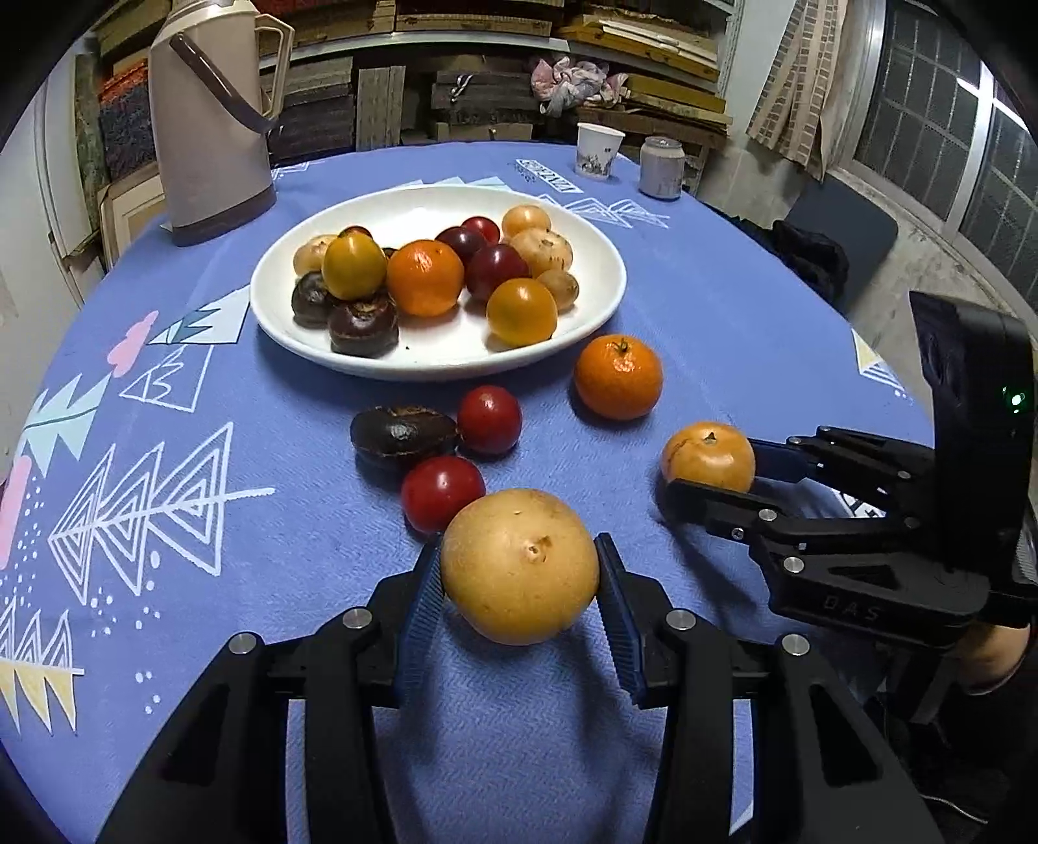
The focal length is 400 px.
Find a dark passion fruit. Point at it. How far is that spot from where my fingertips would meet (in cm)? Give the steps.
Where the fingertips would meet: pixel (519, 546), depth ~ 13.1 cm
Dark passion fruit: pixel (390, 437), depth ~ 14.9 cm
Forward = object depth - fingertip depth = 14.9 - 13.1 = 1.8 cm
Right of the fingertips ~ -5.0 cm
Down from the fingertips ~ -3.6 cm
Straight-line distance = sqrt(forward**2 + right**2 + down**2) = sqrt(1.8**2 + (-5.0)**2 + (-3.6)**2) = 6.4 cm
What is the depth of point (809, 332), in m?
0.306
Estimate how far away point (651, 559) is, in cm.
16.1
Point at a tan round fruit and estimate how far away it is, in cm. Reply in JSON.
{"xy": [517, 558], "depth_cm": 9.5}
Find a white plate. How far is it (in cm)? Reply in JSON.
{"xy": [448, 347], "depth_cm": 21.7}
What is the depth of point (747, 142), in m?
1.134
